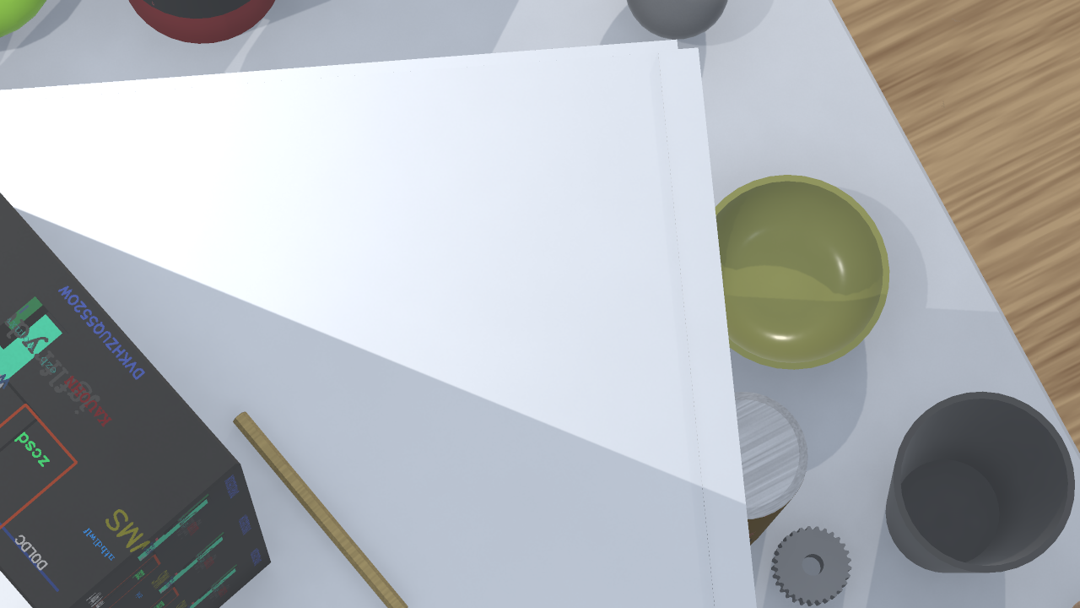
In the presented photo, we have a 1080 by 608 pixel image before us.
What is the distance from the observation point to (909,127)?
241.2 centimetres

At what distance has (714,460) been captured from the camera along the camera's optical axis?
102.0 centimetres

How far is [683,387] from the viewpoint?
1025 mm

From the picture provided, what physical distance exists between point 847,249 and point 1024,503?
144 millimetres

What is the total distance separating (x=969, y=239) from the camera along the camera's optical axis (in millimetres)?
2396

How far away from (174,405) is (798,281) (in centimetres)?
67.2

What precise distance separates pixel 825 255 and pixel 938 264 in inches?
2.08

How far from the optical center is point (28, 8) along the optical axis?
1413mm

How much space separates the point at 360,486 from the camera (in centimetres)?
101.3

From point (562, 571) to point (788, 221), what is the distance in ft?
1.53

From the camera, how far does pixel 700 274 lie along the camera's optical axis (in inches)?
40.63

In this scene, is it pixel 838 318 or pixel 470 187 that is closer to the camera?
pixel 470 187

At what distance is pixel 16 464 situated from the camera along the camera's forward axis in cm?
80.3

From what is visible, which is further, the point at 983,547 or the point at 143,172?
the point at 983,547

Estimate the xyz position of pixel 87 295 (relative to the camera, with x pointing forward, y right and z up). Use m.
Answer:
(0.812, -0.116, 0.002)

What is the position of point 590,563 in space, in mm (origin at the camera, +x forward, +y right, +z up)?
(1012, 16, -83)

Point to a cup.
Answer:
[979, 485]
